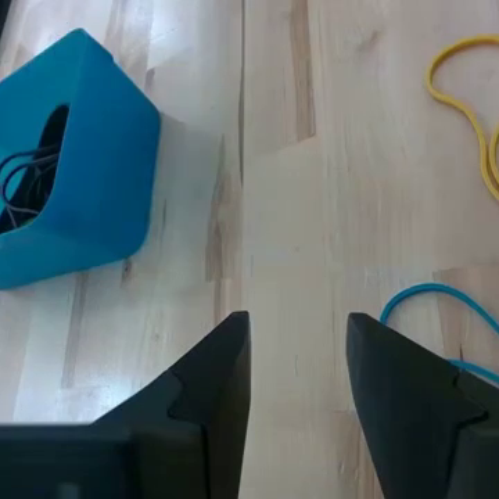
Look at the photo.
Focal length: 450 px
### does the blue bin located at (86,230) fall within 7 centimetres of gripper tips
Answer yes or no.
No

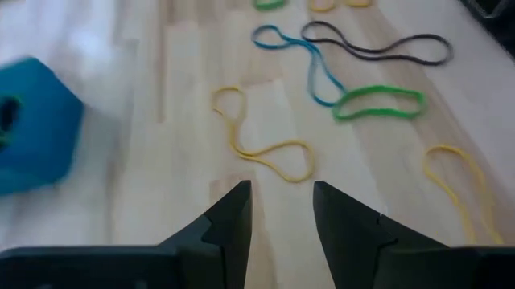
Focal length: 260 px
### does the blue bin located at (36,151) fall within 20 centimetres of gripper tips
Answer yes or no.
No

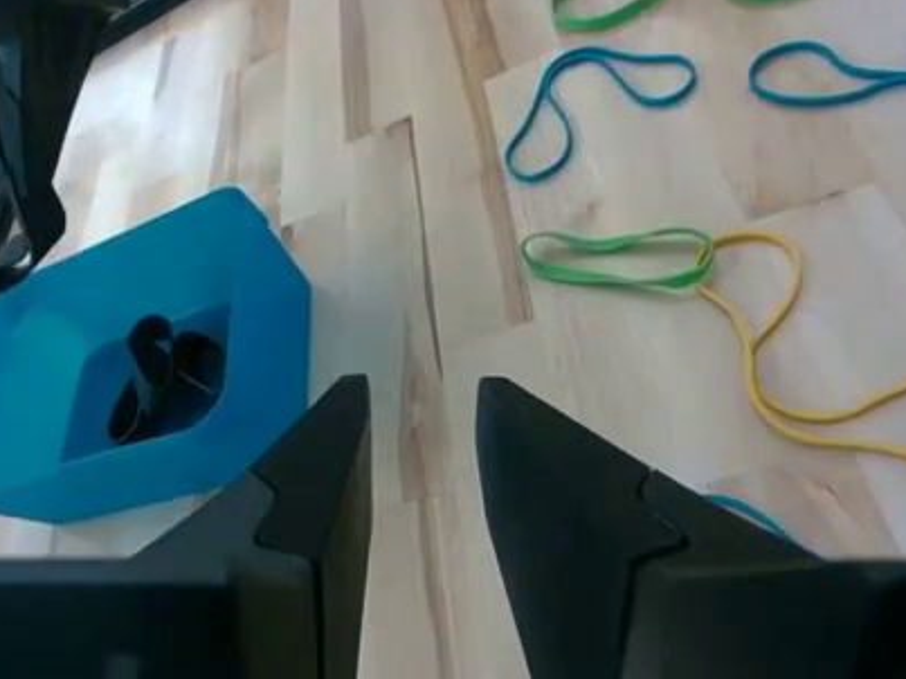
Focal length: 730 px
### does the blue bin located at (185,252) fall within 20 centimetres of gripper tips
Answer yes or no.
No

